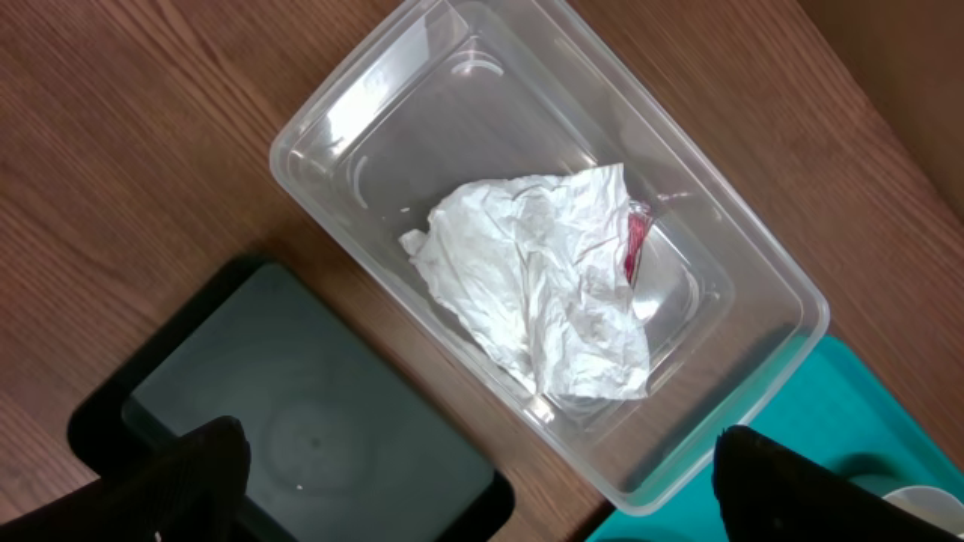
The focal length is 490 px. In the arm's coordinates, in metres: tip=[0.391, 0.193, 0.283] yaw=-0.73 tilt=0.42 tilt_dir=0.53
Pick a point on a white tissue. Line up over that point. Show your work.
White tissue: pixel (520, 253)
Going straight down, the gripper lands at: (431, 298)
Gap right in the picture ≈ 0.060 m
Gap up in the picture ≈ 0.034 m
Picture right, in the arm's axes = (cos(yaw), sin(yaw)) = (cos(-0.73), sin(-0.73)) = (0.745, -0.667)
Picture up, in the arm's axes = (-sin(yaw), cos(yaw)) = (0.667, 0.745)
Move = gap right * picture right + gap up * picture up = 0.060 * (0.745, -0.667) + 0.034 * (0.667, 0.745) = (0.067, -0.015) m
New position = tip + move = (0.391, 0.193) + (0.067, -0.015) = (0.458, 0.178) m
Distance to move = sqrt(0.067^2 + (-0.015)^2) = 0.069 m
Lined up to begin with (within 0.02 m)? 0.069 >= 0.02, so no
